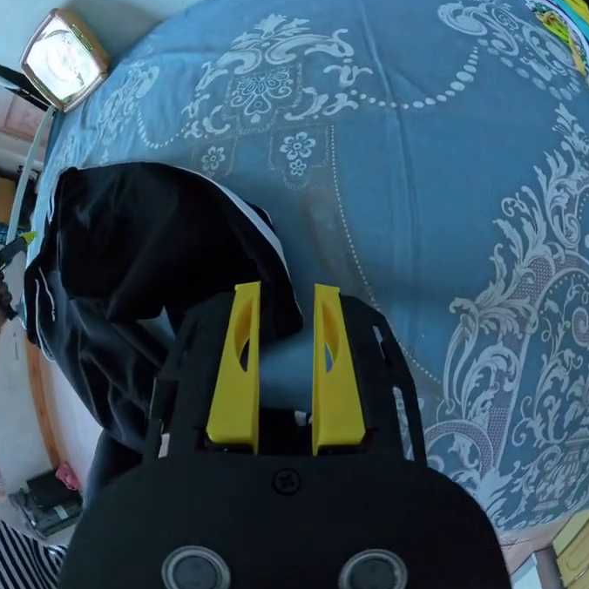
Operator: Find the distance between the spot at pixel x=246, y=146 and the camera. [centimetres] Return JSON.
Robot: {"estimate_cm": 22.3}
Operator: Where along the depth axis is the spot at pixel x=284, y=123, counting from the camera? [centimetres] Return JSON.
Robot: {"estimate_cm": 20.9}
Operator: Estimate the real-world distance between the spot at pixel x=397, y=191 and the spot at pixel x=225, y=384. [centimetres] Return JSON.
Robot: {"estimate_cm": 18.3}
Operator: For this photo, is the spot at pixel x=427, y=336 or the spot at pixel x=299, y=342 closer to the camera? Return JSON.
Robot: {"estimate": "spot at pixel x=427, y=336"}
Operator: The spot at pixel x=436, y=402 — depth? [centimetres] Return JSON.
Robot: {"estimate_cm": 15.8}
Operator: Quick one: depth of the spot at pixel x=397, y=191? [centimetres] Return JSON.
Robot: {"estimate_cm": 17.4}
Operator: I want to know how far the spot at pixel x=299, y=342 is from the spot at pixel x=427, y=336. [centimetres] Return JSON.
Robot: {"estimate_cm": 10.1}
